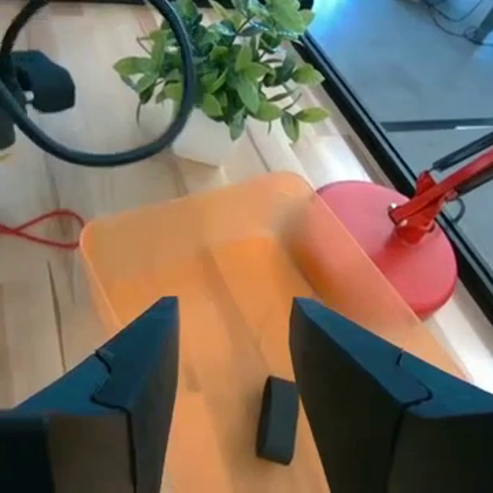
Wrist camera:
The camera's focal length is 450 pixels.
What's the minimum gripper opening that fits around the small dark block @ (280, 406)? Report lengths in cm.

2.5 centimetres.

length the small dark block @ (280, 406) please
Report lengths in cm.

5.1 centimetres.

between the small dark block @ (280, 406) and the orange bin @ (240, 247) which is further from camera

The orange bin.

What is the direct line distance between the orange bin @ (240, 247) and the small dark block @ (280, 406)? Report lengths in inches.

5.6 inches.

